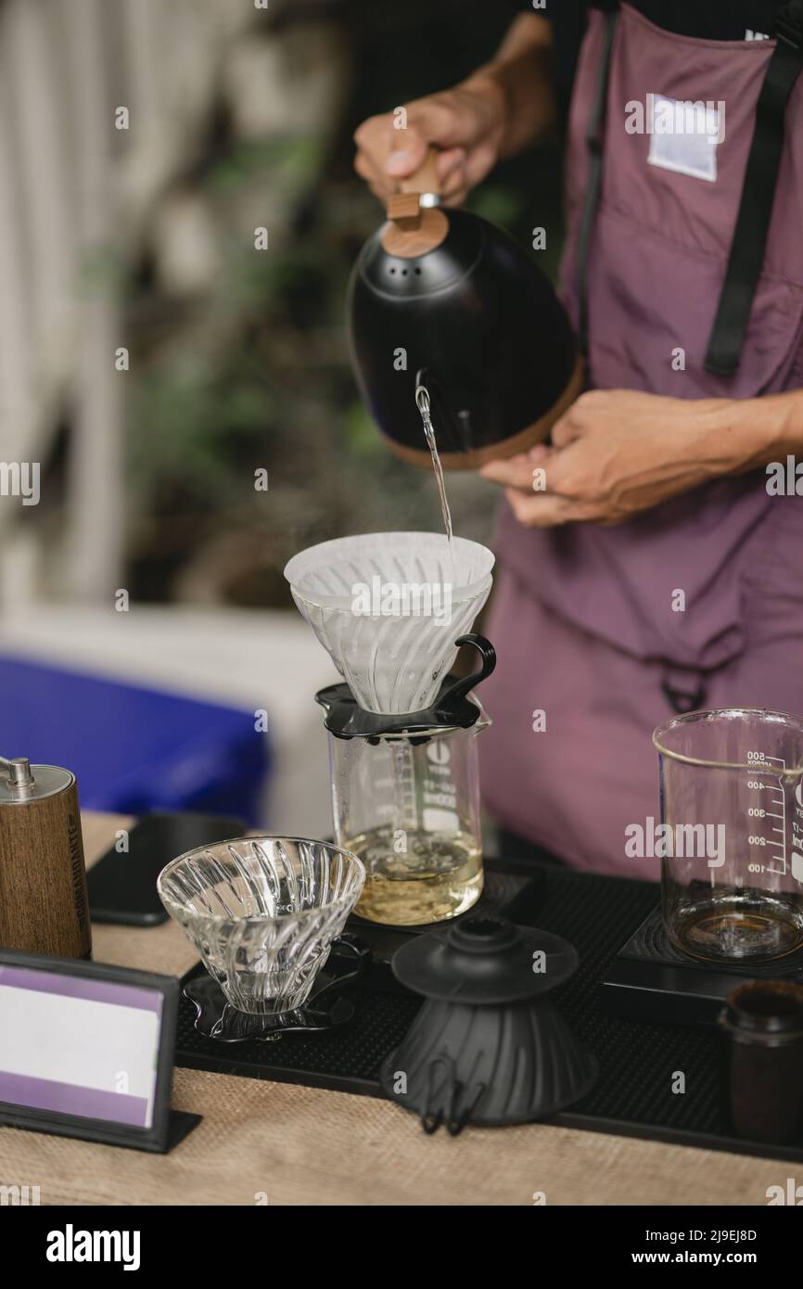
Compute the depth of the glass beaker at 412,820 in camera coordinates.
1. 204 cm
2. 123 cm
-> 2
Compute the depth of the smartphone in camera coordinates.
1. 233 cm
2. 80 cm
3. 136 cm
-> 3
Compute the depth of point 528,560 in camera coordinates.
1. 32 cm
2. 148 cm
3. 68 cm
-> 2
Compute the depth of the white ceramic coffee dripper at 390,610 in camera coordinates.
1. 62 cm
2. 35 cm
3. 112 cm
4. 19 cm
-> 3
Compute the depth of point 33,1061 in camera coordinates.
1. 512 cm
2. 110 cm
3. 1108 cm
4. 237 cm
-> 2
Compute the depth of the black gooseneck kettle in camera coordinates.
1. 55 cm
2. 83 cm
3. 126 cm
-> 3
